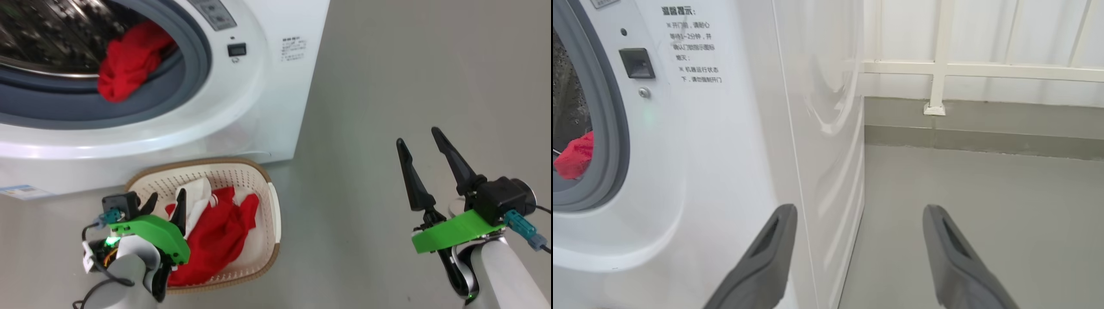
Input: Between the point at (573, 274) and the pale railing at (1051, 74), what's the distance in mm?
Output: 1284 millimetres
Input: dist the point at (809, 74) to the point at (807, 191) in mm?
Output: 120 millimetres
Input: I need to know: is the pale railing at (1051, 74) nearer the camera than the point at (1028, 270) is? Write 1 for yes and 0 for no.
Output: 0
